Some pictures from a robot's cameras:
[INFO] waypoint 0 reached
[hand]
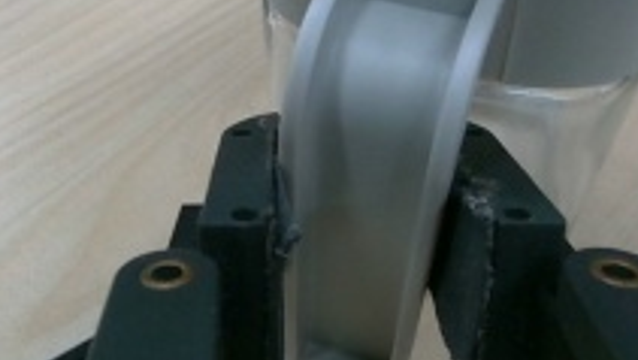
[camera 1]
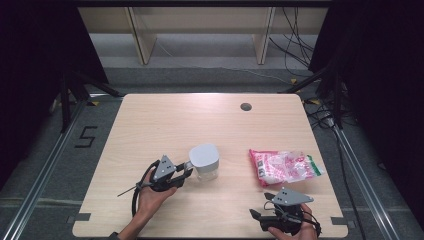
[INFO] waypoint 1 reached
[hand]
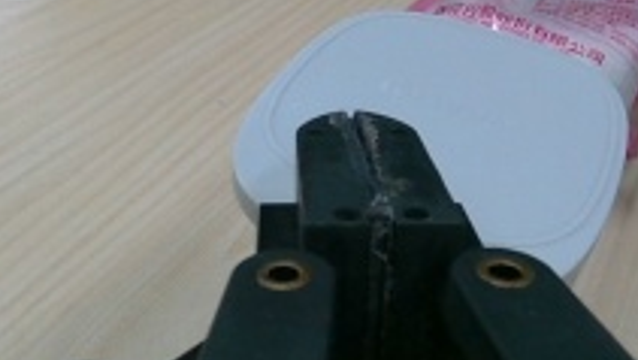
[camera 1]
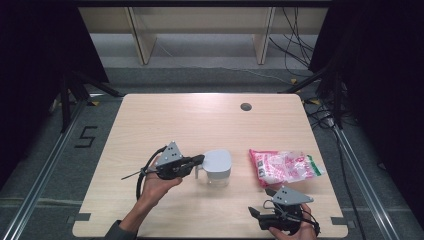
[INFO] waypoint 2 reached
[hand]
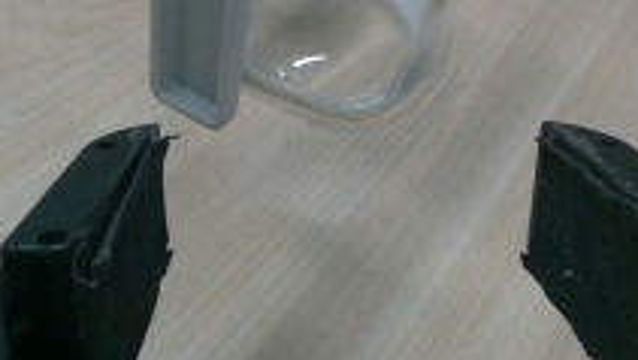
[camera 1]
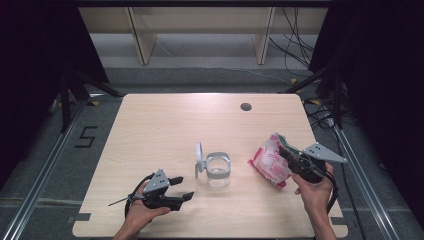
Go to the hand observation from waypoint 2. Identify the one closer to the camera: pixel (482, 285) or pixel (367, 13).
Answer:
I'd say pixel (482, 285).
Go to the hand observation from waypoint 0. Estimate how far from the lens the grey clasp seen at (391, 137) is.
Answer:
About 3.0 in.
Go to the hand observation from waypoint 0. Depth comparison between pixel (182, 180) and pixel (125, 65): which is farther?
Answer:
Pixel (125, 65) is the farther one.
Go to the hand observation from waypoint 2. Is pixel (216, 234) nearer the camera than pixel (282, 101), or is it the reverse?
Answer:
The nearer one is pixel (216, 234).
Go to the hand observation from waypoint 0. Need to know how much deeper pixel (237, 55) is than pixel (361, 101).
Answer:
Estimated 5.4 in.
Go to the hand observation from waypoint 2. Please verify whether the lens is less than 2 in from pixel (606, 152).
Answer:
No
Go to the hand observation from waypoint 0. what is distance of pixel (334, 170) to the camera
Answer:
I'd estimate 3.2 in.
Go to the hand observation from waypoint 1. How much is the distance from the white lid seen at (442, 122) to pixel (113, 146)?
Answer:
That's roughly 8.3 in.
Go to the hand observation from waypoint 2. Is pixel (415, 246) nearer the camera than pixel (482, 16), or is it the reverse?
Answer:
Looks like pixel (415, 246).
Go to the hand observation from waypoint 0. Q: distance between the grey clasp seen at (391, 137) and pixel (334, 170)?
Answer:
Estimated: 0.3 in.
